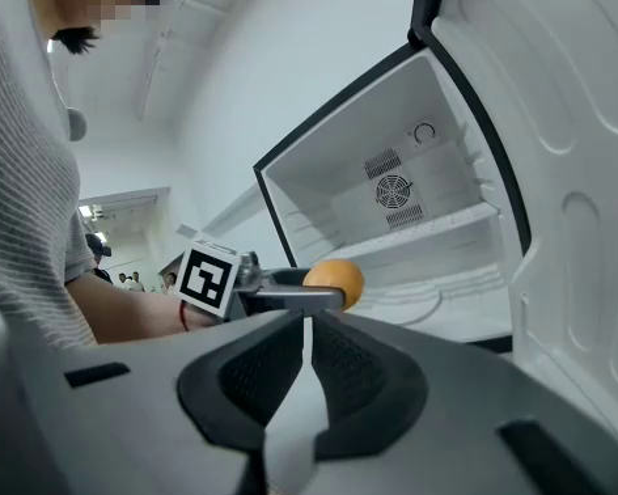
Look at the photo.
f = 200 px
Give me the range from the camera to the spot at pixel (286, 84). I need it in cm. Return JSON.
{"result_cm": 93.0}
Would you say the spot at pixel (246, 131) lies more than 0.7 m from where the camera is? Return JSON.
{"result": true}
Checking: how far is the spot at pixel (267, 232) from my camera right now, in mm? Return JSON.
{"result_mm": 1607}
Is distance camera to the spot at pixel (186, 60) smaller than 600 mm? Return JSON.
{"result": false}
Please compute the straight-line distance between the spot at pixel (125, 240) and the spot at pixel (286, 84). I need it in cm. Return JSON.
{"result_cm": 492.2}
